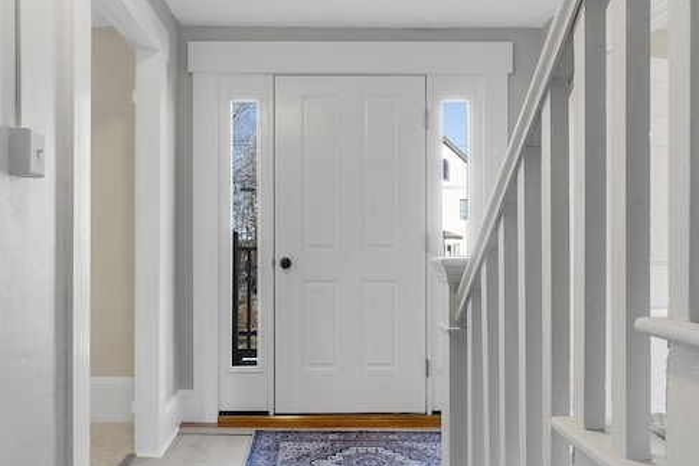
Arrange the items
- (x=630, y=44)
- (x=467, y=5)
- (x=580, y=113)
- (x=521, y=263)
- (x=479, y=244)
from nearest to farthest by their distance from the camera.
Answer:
(x=630, y=44)
(x=580, y=113)
(x=521, y=263)
(x=479, y=244)
(x=467, y=5)

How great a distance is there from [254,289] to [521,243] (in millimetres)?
2610

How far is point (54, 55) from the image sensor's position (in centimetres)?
179

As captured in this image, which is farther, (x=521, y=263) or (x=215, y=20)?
(x=215, y=20)

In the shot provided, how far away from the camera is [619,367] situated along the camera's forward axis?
0.77 m

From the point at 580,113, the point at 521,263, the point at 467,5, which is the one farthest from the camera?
the point at 467,5

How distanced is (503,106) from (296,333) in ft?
5.95

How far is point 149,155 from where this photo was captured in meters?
3.00

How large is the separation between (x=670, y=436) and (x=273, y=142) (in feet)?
10.1

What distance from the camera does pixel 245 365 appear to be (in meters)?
3.55

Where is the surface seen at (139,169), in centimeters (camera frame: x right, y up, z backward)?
(-105, 31, -300)

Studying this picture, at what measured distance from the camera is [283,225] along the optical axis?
3.54 m

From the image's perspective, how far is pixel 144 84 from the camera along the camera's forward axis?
3.03 m

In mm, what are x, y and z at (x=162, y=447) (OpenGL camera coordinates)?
(-930, -1066, -2930)

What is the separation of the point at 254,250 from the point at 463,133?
143 centimetres

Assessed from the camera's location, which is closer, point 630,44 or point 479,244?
point 630,44

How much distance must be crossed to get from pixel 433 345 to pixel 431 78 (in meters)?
1.57

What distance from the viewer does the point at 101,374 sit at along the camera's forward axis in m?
3.45

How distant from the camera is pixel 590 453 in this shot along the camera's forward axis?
2.62 feet

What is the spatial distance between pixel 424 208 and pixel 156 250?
5.08 feet

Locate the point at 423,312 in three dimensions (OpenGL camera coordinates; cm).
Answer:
(44, -47, -359)

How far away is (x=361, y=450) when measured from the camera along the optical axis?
9.90ft

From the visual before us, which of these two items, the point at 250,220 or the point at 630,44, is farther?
the point at 250,220
